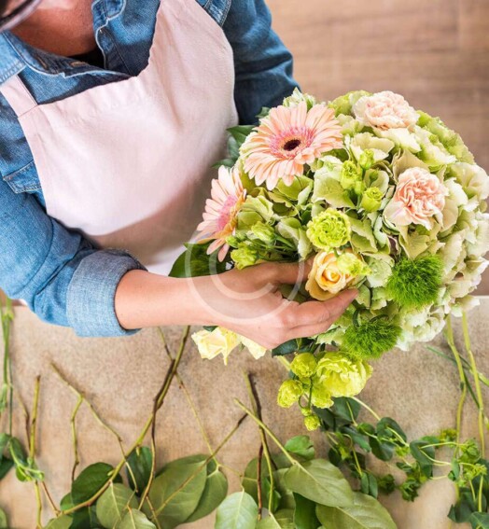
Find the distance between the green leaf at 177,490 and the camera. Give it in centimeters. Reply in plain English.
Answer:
The depth of the green leaf at 177,490 is 112.0 centimeters.
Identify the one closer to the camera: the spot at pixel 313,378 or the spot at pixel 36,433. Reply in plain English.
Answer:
Of the spot at pixel 313,378 and the spot at pixel 36,433, nearest the camera position is the spot at pixel 313,378.
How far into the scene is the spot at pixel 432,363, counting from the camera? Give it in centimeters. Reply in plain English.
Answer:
The range from the camera to the spot at pixel 432,363 is 115.1 centimeters.
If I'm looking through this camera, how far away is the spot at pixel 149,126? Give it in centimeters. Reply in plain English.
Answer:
Measured from the camera, the spot at pixel 149,126 is 104.9 centimeters away.
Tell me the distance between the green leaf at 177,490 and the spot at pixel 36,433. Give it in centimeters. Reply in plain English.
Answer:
A string stretched from the green leaf at 177,490 to the spot at pixel 36,433 would measure 22.3 centimeters.
